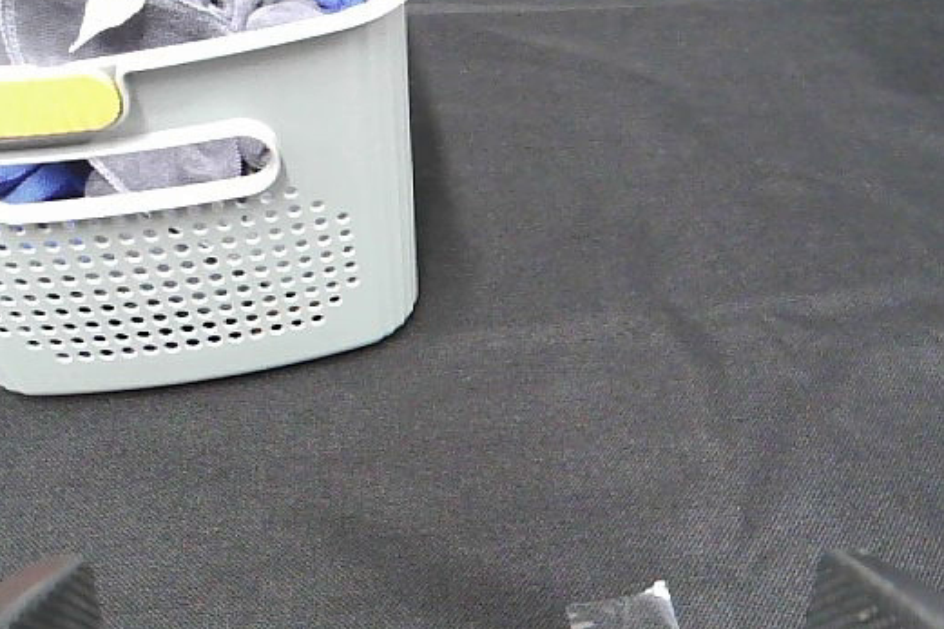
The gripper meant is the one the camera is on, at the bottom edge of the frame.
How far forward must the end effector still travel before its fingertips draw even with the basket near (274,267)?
0.302 m

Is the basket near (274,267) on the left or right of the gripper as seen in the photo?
left

